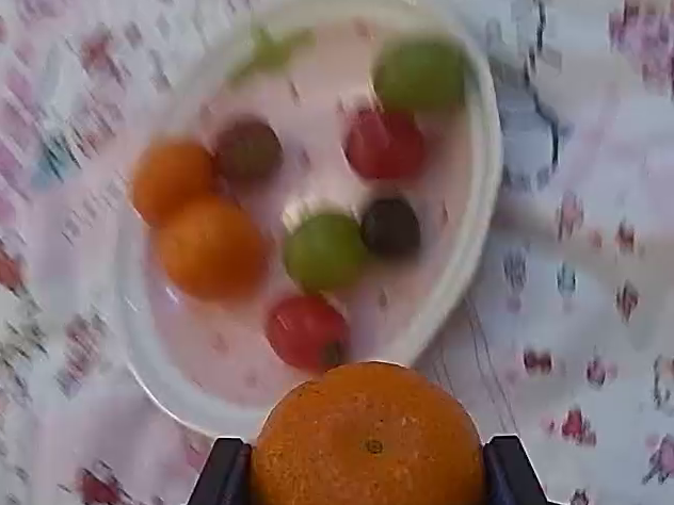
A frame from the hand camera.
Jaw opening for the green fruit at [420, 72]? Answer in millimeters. 33 millimeters
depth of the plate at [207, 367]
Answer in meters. 0.275 meters
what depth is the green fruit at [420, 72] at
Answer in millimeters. 218 millimeters
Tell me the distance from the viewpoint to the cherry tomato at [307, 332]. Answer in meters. 0.233 meters
